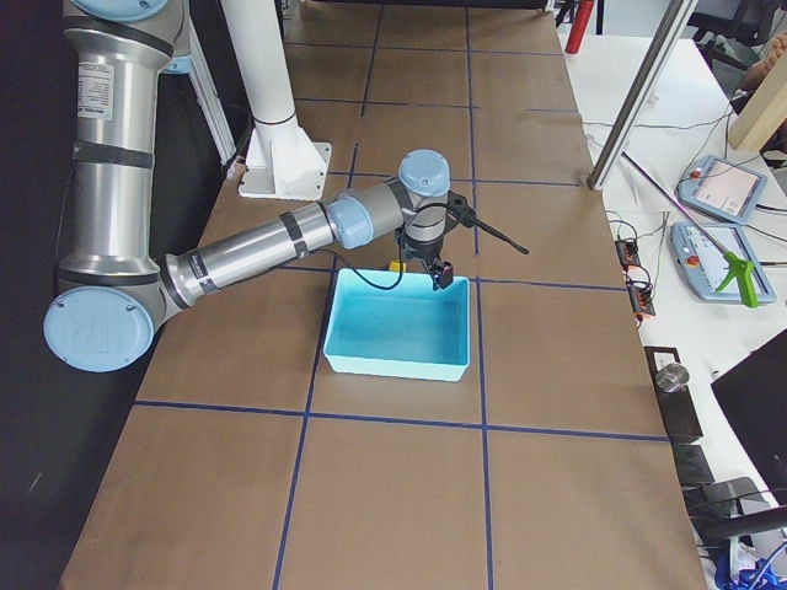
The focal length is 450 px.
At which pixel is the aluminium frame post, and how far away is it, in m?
(672, 25), 1.029 m
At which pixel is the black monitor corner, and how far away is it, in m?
(751, 396), 0.907 m
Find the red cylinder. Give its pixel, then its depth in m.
(581, 17), 2.009 m
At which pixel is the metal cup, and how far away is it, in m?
(672, 377), 1.083 m
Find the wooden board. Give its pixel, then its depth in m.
(755, 124), 1.646 m
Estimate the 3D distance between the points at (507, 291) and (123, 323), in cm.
91.7
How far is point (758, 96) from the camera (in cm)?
161.8
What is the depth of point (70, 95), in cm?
86.3
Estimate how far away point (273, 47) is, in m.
1.12
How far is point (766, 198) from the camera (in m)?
1.57
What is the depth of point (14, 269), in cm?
77.1
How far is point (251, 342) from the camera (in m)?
1.13
